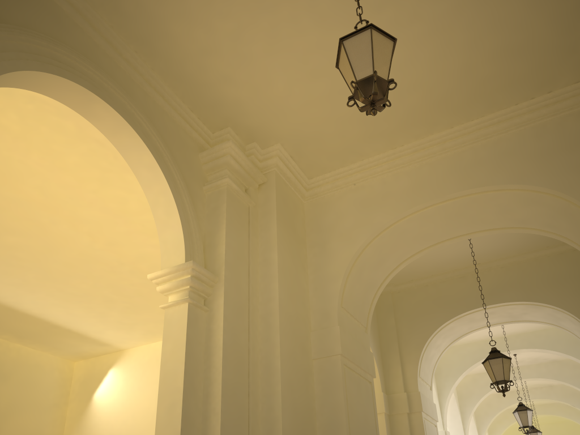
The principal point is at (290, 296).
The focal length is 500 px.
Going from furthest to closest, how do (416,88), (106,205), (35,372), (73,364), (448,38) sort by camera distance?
(73,364) → (35,372) → (106,205) → (416,88) → (448,38)

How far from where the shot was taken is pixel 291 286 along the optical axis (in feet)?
23.2

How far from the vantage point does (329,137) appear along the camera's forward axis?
7.34m

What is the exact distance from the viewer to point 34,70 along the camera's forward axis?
14.9ft

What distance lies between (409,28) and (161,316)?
381 inches

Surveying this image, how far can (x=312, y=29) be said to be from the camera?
5.75 meters

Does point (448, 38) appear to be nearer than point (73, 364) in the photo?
Yes

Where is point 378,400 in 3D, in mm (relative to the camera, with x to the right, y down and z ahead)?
(1898, 2243, 10689)

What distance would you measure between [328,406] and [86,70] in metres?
4.97

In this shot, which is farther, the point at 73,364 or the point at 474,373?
the point at 474,373

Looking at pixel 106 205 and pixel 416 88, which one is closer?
pixel 416 88

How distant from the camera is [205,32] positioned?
18.8 feet

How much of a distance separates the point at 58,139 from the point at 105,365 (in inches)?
390

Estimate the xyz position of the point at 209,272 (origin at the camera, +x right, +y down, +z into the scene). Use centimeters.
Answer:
(-98, -29, 604)

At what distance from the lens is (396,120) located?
7.09 metres

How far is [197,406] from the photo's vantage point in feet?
18.1

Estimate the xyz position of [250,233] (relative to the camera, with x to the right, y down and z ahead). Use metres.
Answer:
(-0.56, -0.89, 7.01)

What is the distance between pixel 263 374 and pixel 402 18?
14.8 feet

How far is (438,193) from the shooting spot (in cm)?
720

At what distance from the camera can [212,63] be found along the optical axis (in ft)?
20.1

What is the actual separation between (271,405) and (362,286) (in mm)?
2842

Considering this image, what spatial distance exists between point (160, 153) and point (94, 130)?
1.82 meters

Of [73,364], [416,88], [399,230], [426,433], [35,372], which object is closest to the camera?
[416,88]
